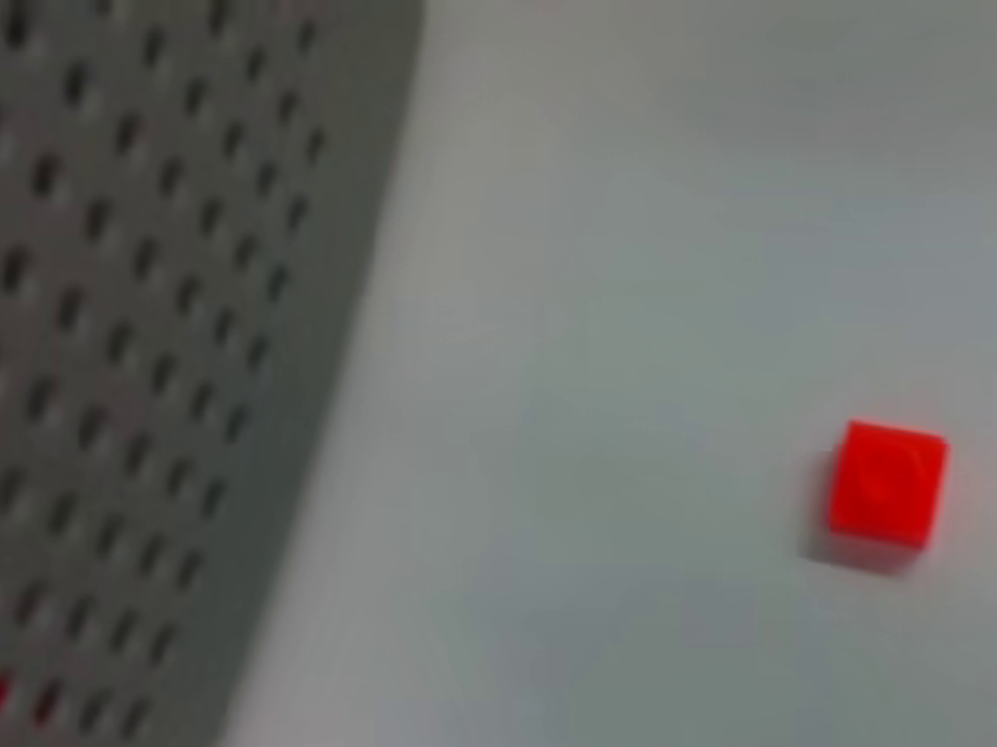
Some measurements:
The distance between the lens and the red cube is 0.21 meters.
